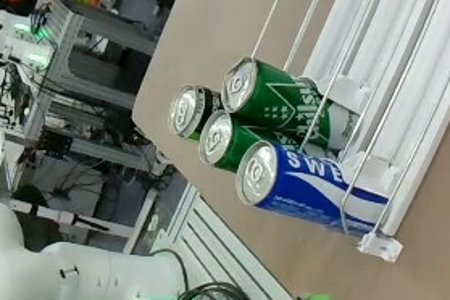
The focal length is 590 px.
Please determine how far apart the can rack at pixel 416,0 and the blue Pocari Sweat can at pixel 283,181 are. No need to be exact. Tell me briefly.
About 245 mm, straight-line.
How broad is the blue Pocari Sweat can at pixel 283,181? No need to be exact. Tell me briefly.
About 50 mm.
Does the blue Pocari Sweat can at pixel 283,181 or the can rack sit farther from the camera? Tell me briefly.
The can rack is more distant.
